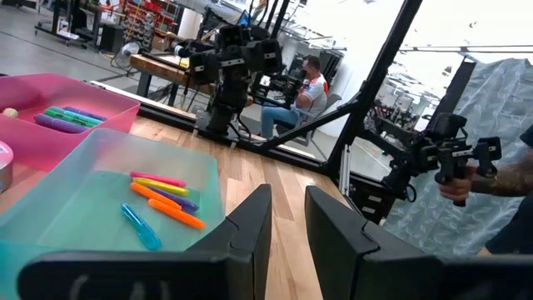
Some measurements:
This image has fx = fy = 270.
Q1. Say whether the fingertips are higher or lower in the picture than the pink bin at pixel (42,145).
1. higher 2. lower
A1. 2

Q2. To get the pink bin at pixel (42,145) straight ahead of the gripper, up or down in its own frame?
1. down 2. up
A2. 1

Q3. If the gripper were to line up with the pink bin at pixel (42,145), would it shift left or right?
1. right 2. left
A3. 2

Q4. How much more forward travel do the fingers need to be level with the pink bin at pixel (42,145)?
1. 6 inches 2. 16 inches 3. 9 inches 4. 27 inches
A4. 3

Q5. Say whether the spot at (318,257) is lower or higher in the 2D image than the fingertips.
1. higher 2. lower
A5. 2

